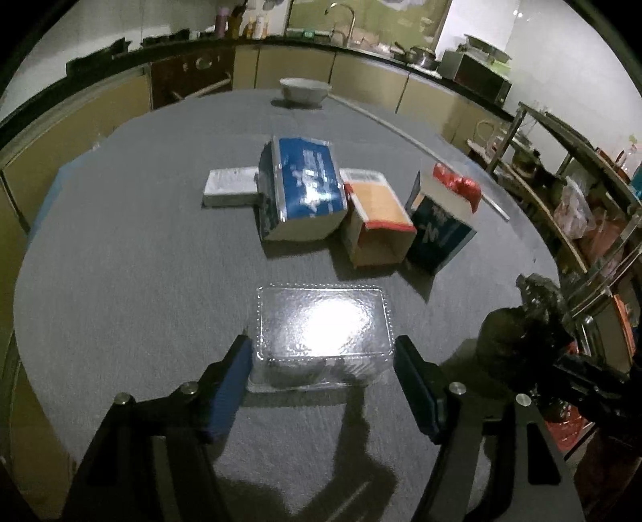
> Estimate the distance from the camera to point (122, 387). Measure in centimeters. No need to be exact.
The depth of point (122, 387) is 11 centimetres.
> In this image, which is closer: point (111, 331) or point (436, 122)?
Between point (111, 331) and point (436, 122), the one that comes first in depth is point (111, 331).
> point (341, 154) further from lens than point (431, 88)
Yes or no?
No
> Check whether point (392, 99) lies at a greater depth than point (379, 327). Yes or no?
Yes
